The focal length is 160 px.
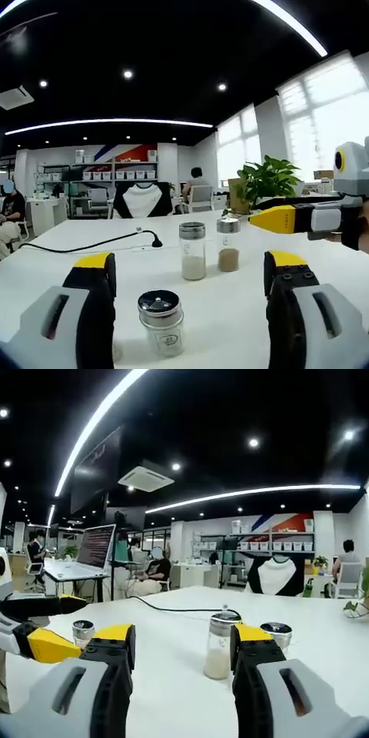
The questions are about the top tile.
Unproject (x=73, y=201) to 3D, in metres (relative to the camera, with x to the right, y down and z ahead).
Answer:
(-3.440, 0.515, 4.118)

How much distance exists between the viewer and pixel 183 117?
4.180 meters

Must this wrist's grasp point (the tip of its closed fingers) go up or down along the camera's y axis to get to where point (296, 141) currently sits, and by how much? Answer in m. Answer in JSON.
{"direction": "up", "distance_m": 0.735}

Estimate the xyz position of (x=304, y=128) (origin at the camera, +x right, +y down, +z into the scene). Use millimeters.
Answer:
(1829, -852, 1852)

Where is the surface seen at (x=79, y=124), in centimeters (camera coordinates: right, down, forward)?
(-309.7, -174.8, 376.6)

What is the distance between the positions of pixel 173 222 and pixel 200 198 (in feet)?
5.875

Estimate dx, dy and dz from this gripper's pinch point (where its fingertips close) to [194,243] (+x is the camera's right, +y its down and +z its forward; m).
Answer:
(0.018, 0.067, 0.180)

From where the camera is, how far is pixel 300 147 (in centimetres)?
198.8

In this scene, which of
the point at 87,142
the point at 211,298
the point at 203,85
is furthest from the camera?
the point at 87,142

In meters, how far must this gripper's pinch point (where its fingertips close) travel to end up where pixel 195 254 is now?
0.204

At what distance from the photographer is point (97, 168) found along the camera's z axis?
15.231 ft

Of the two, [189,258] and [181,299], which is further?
[189,258]

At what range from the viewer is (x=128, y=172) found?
15.863 feet

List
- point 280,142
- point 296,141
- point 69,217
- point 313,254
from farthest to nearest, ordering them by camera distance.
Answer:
1. point 69,217
2. point 280,142
3. point 296,141
4. point 313,254

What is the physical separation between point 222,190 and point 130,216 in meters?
3.358

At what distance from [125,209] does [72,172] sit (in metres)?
2.854

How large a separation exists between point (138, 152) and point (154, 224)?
4679 millimetres

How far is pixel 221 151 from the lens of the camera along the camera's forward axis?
424.9cm

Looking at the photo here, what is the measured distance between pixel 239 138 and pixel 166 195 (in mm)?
2882

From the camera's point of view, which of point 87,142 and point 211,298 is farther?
point 87,142

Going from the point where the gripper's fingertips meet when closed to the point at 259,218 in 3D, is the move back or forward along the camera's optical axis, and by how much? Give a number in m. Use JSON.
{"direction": "forward", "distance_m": 0.030}

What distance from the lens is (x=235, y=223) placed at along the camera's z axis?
33.5 centimetres

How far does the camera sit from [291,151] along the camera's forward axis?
2.153m

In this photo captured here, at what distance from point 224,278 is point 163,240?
32.7 cm

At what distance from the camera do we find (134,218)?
1.155m

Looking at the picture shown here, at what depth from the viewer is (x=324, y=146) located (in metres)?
1.561

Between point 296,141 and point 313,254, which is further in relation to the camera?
point 296,141
